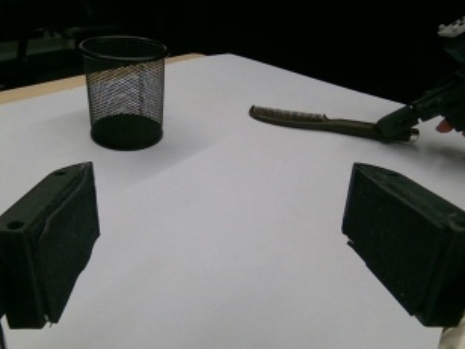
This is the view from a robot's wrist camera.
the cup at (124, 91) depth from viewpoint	32 centimeters
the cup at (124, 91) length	13 centimeters
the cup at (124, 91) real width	8 centimeters
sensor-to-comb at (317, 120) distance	44 centimeters
